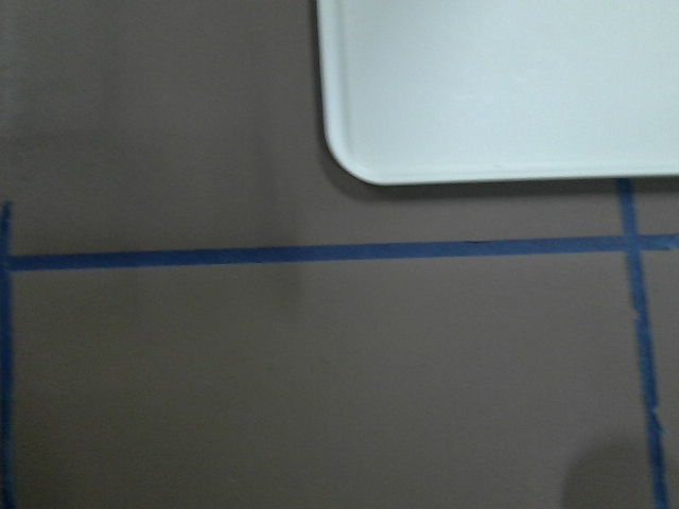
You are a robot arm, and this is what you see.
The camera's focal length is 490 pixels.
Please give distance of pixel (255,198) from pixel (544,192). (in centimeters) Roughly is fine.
about 19 cm
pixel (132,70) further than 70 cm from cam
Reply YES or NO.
NO
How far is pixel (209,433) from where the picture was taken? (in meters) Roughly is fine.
about 0.32 m
